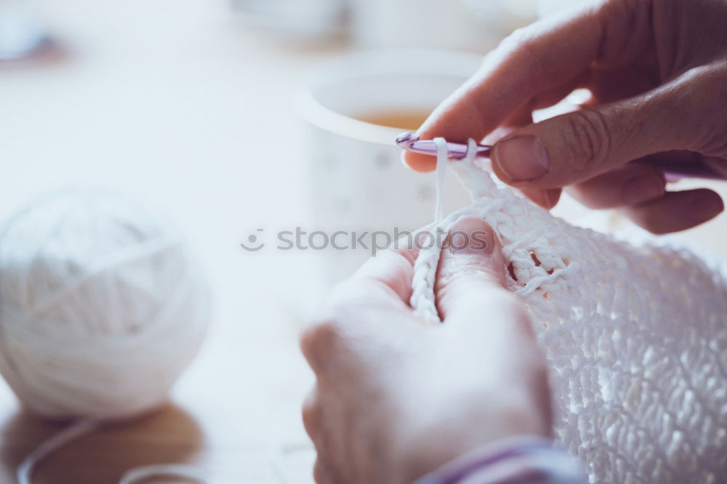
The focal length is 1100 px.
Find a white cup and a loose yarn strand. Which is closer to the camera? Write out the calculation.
White cup: pixel (371, 148), depth ≈ 42.9 cm
Loose yarn strand: pixel (440, 176), depth ≈ 36.2 cm
Depths: 36.2 < 42.9
Answer: loose yarn strand
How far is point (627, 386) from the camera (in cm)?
37.4
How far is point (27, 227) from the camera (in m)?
0.426
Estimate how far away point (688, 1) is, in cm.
40.7
